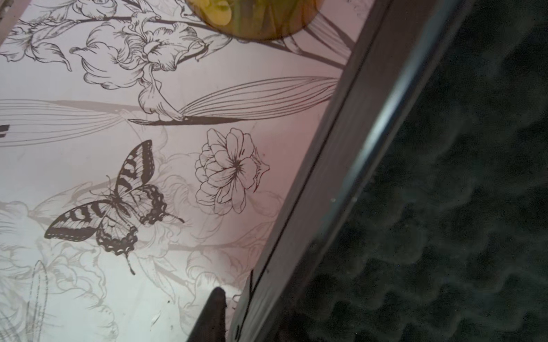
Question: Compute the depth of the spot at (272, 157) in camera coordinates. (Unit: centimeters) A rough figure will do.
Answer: The camera is 19 cm from the spot at (272, 157).

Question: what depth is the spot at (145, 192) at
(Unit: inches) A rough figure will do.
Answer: Depth: 6 in.

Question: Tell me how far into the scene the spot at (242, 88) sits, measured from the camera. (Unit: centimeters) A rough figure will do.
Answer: 19 cm.

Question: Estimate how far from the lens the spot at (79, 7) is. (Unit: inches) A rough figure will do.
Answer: Roughly 7 in.

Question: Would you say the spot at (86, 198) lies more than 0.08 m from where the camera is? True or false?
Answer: True

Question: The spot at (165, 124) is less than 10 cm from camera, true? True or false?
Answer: False

